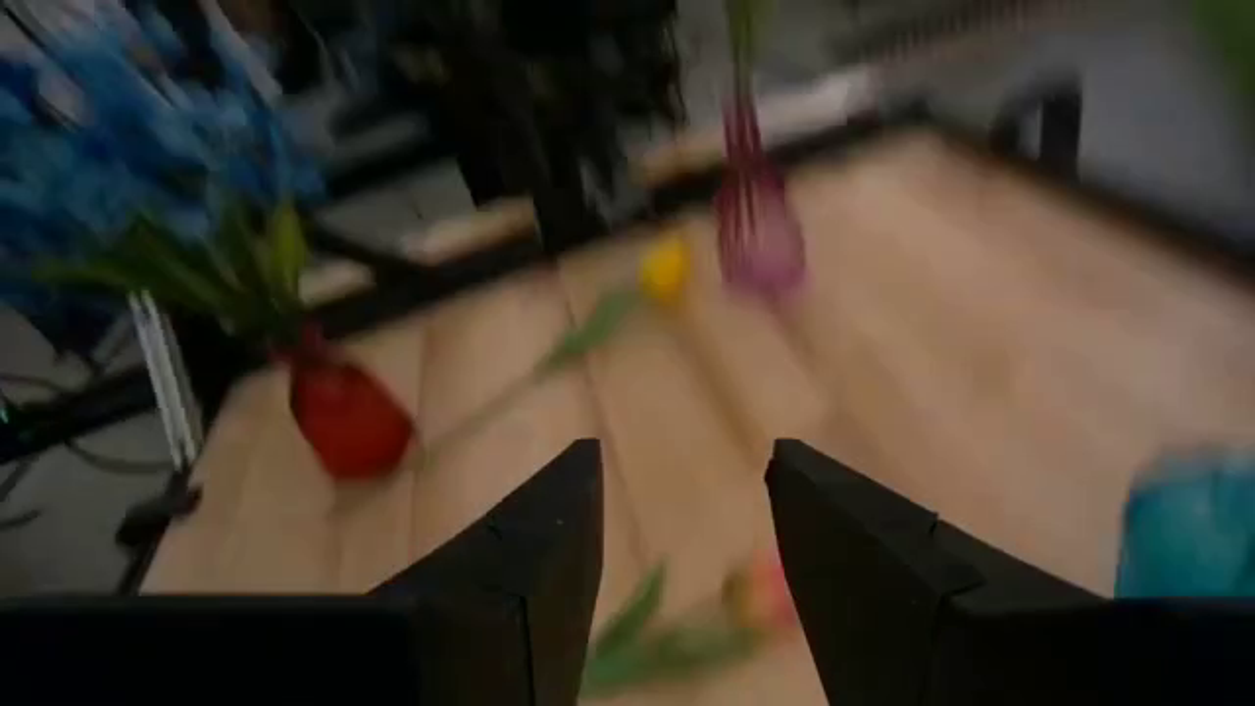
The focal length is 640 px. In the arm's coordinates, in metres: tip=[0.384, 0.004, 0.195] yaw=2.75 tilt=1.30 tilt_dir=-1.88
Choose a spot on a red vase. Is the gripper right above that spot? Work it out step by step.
Red vase: at (348, 416)
Where the gripper would land: below the image
Gap right in the image: about -0.251 m
Gap up in the image: about 0.237 m
Image right, in the arm's axes = (cos(yaw), sin(yaw)) = (cos(2.75), sin(2.75)) = (-0.924, 0.382)
Image up, in the arm's axes = (-sin(yaw), cos(yaw)) = (-0.382, -0.924)
Move = gap right * image right + gap up * image up = -0.251 * (-0.924, 0.382) + 0.237 * (-0.382, -0.924) = (0.141, -0.315) m
Target = tip + move = (0.384, 0.004) + (0.141, -0.315) = (0.525, -0.311) m
Distance to move = sqrt(0.141^2 + (-0.315)^2) = 0.345 m
Lined up (within 0.02 m)? 0.345 >= 0.02, so no
